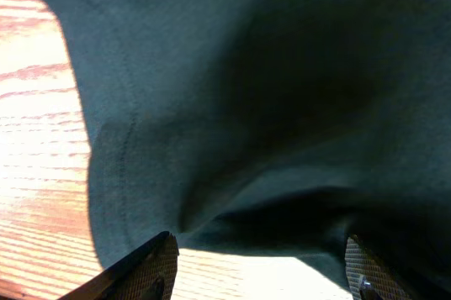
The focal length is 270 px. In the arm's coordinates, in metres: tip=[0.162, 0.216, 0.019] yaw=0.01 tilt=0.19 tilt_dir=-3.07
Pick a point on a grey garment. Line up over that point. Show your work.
Grey garment: at (303, 120)
Where the gripper would land: (271, 204)
Offset right in the picture ≈ 0.010 m
Offset up in the picture ≈ 0.038 m
Picture right, in the arm's axes = (cos(yaw), sin(yaw)) = (cos(0.01), sin(0.01)) = (1.000, 0.010)
Picture up, in the arm's axes = (-sin(yaw), cos(yaw)) = (-0.010, 1.000)
Move = offset right × picture right + offset up × picture up = 0.010 × (1.000, 0.010) + 0.038 × (-0.010, 1.000) = (0.010, 0.038) m
New position = tip + move = (0.162, 0.216) + (0.010, 0.038) = (0.172, 0.254) m
Length of the move = √(0.010² + 0.038²) = 0.039 m
Already lined up (within 0.02 m)? 0.039 ≥ 0.02, so no
